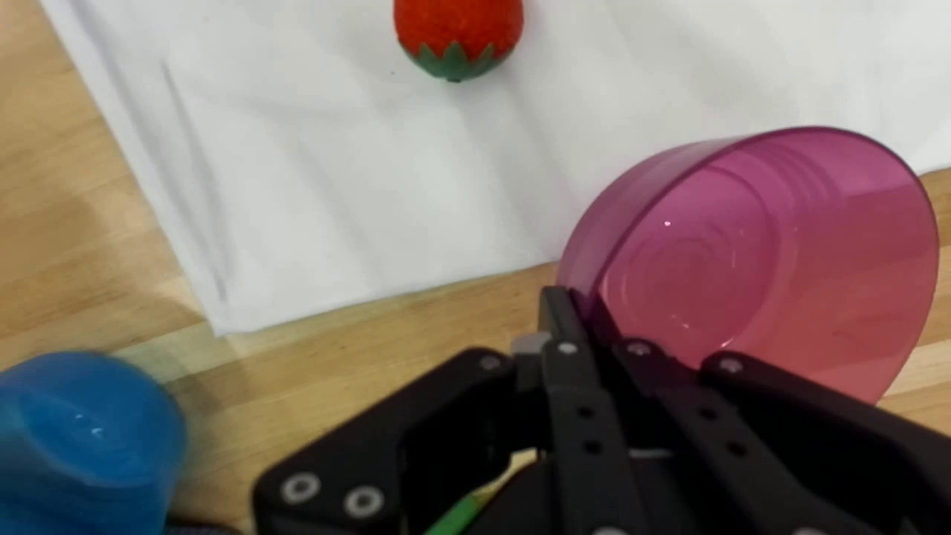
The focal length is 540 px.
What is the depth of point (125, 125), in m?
0.235
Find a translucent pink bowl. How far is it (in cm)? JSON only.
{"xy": [751, 250], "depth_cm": 20.3}
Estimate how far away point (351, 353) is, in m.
0.288
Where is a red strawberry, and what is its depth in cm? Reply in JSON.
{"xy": [457, 34], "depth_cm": 18.2}
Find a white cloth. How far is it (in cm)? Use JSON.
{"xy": [354, 180], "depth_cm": 24.4}
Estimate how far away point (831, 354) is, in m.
0.197
